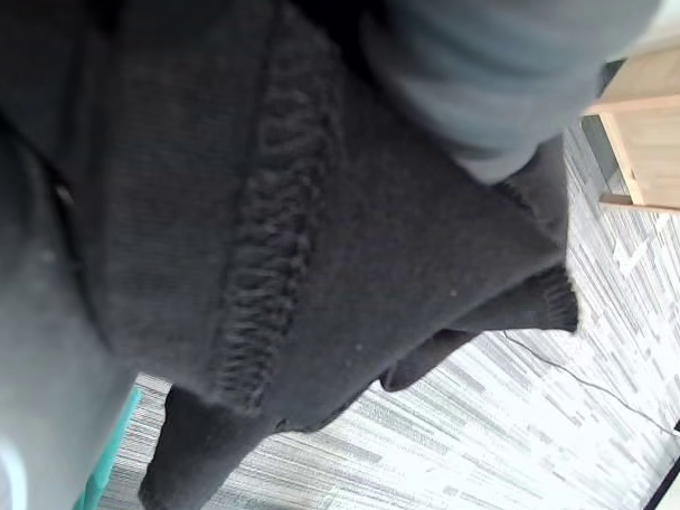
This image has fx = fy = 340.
Give the 3D distance separating the spot at (153,236) and the spot at (156,346). [centimeters] Tell me briefly.

2.4 centimetres

Distance of the spot at (153,236) from camera < 3 centimetres?

Nope.

Please estimate how far the spot at (60,502) lies from the spot at (463,116). [centimeters] Tell me briefly.

Somewhere around 13.1 centimetres.

